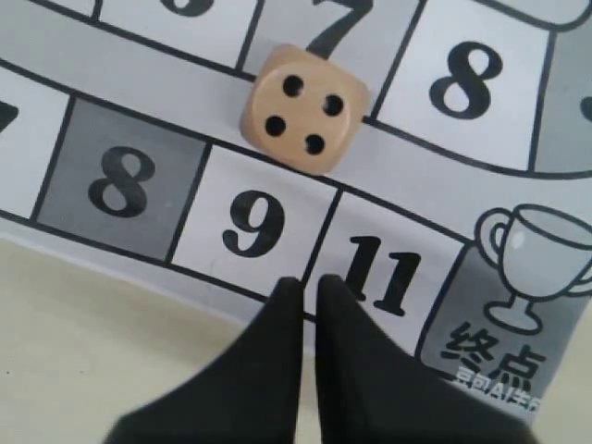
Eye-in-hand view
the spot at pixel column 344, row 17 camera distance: 14 cm.
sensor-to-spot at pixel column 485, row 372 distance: 16 cm.
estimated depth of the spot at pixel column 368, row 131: 15 cm.
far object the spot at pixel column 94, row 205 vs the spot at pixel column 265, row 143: The spot at pixel column 94, row 205.
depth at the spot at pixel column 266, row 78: 12 cm.
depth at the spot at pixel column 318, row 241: 16 cm.
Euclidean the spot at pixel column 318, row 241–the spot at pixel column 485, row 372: 8 cm.
